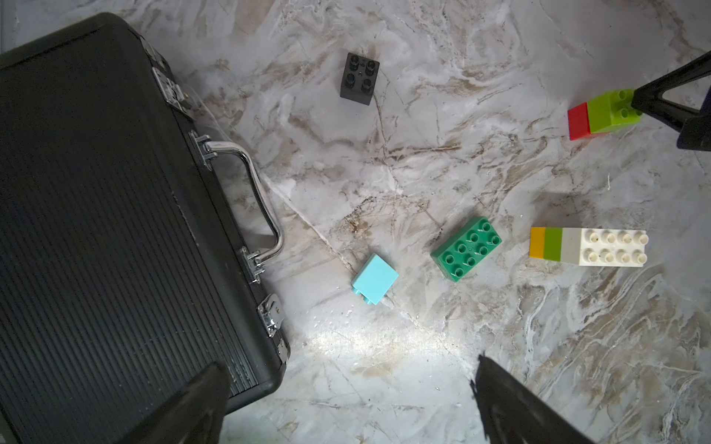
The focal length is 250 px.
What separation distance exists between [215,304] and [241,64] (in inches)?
8.46

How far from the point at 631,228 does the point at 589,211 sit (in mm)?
58

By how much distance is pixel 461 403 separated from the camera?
28.1 centimetres

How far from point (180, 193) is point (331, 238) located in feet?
0.443

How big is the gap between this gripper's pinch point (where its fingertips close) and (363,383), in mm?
204

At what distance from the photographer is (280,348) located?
223mm

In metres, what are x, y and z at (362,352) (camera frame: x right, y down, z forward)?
(0.012, 0.122, 0.269)

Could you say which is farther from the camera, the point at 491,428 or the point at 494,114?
the point at 494,114

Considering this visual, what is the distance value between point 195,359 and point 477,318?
275 millimetres

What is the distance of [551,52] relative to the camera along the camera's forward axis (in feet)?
0.899

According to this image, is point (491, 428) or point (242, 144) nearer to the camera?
point (491, 428)

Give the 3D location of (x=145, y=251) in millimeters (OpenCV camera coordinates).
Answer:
(-155, 14, 188)

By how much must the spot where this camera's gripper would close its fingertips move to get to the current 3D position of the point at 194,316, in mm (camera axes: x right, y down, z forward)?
(-120, 11, 96)

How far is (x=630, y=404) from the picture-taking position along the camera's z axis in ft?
0.983

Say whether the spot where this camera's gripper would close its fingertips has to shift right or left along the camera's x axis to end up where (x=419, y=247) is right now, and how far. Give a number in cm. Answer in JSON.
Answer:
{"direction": "right", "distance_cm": 7.3}

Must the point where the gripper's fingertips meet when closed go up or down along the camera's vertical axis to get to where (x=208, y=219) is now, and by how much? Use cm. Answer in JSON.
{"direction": "up", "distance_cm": 5.9}

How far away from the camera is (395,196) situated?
0.871ft

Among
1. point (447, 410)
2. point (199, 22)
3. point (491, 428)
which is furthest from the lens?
point (447, 410)

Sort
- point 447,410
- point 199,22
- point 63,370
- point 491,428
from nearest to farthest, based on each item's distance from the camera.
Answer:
point 491,428 → point 63,370 → point 199,22 → point 447,410

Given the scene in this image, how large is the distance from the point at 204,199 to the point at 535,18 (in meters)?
0.377

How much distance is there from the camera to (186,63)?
0.243m

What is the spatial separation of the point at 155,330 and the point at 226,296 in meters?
0.057

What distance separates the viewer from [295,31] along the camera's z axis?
9.87 inches

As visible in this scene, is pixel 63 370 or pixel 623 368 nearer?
pixel 63 370

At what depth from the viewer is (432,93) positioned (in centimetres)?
26.4

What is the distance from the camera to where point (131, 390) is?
0.623 feet

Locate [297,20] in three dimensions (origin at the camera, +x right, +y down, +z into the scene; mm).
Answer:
(-54, -198, 250)
